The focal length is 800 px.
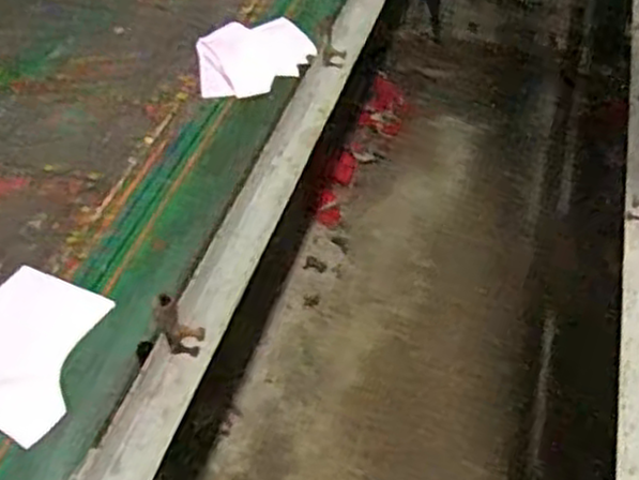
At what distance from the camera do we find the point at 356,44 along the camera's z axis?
3.795 ft

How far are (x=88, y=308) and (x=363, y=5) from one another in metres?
0.649

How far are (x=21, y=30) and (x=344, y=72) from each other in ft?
1.602

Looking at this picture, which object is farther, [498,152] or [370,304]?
[498,152]

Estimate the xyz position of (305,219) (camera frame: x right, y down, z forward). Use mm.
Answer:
(-36, -57, 2188)

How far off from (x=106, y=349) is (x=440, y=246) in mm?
1501

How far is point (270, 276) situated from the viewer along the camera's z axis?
2032 mm

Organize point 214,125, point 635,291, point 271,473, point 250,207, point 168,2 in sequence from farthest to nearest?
point 271,473
point 168,2
point 214,125
point 250,207
point 635,291

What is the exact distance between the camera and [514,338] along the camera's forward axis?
1.916 metres

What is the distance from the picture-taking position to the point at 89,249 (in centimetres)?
86.8

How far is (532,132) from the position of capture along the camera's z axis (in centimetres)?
245.2

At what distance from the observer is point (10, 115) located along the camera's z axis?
104.0 centimetres

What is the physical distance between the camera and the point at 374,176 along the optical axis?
232.8cm

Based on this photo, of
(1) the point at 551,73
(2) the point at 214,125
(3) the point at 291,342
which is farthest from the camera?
(1) the point at 551,73

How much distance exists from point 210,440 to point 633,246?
114.9cm

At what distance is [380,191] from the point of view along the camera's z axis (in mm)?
2299

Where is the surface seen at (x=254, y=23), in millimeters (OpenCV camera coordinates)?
(-97, -324, 1193)

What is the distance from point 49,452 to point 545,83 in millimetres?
2279

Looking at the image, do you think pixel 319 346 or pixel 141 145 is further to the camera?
pixel 319 346

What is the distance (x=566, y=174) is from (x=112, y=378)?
180.8 centimetres

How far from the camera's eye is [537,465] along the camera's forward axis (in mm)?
1590

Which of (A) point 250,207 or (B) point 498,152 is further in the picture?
(B) point 498,152

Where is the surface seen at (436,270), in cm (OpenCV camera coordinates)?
(31.1, 8.1, 211.9)
